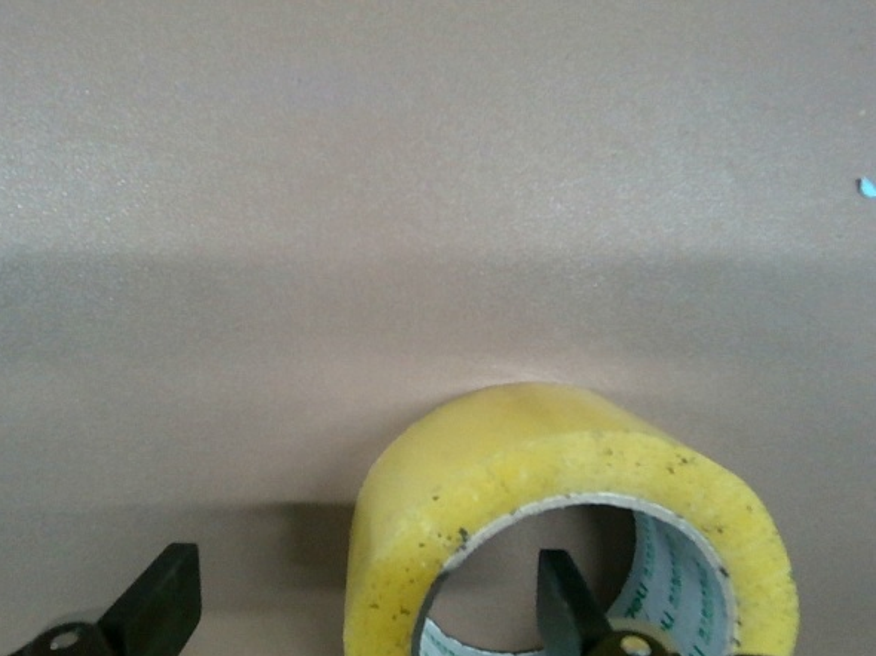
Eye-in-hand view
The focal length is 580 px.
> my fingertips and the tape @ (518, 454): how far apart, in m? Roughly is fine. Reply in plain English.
Distance from the claw tips to the tape @ (518, 454) is estimated at 0.07 m.
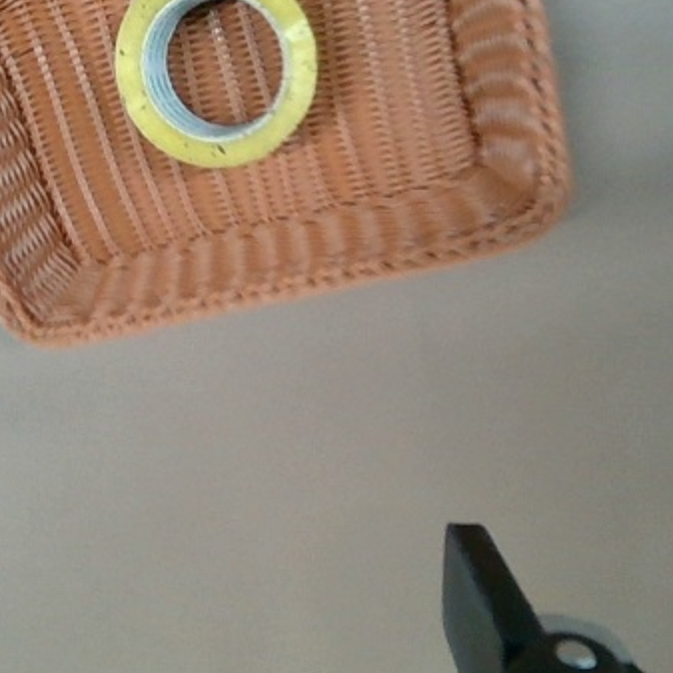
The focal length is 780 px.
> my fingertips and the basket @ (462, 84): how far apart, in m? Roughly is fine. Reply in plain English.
Distance from the claw tips to the basket @ (462, 84) is estimated at 0.37 m.
